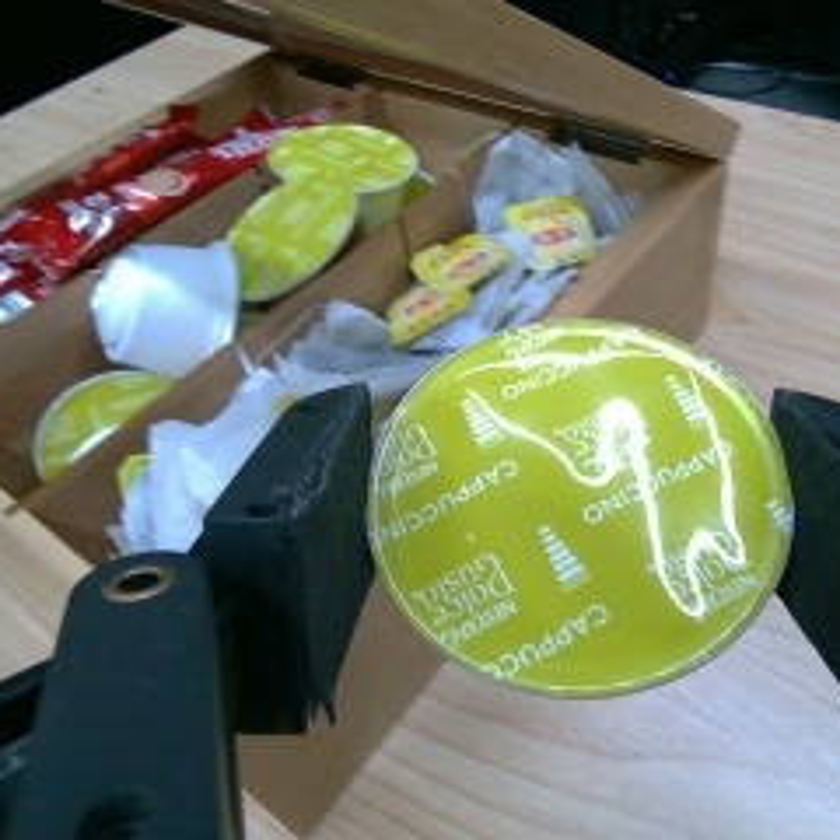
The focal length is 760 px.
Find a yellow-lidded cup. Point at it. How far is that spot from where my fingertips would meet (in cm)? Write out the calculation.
Where the fingertips would meet: pixel (566, 463), depth ≈ 11.2 cm
Yellow-lidded cup: pixel (582, 488), depth ≈ 8.3 cm
Ahead = object depth - fingertip depth = 8.3 - 11.2 = -2.9 cm
Right of the fingertips ≈ -0.1 cm
Down from the fingertips ≈ 0.1 cm
Distance = sqrt(ahead^2 + right^2 + down^2) = sqrt((-2.9)^2 + (-0.1)^2 + 0.1^2) = 2.9 cm
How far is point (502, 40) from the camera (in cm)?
18.7
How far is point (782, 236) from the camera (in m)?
0.343
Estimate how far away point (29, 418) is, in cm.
24.1
